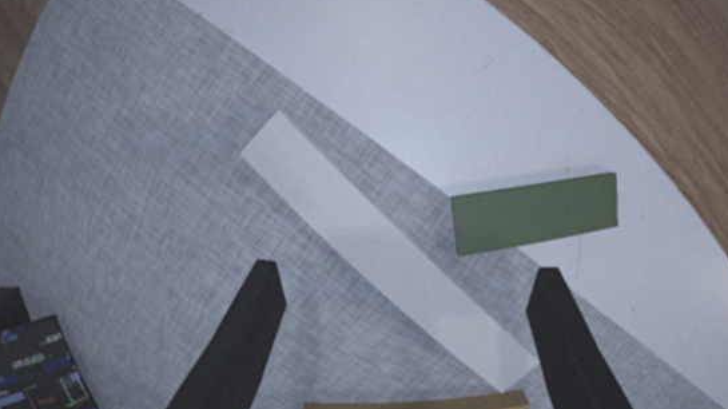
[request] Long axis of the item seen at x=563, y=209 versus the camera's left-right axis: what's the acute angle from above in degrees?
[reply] 9
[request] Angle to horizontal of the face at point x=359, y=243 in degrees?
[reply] 0
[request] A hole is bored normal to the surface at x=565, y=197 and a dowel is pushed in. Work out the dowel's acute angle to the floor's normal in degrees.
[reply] 0
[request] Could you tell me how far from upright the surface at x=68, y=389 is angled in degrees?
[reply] 41
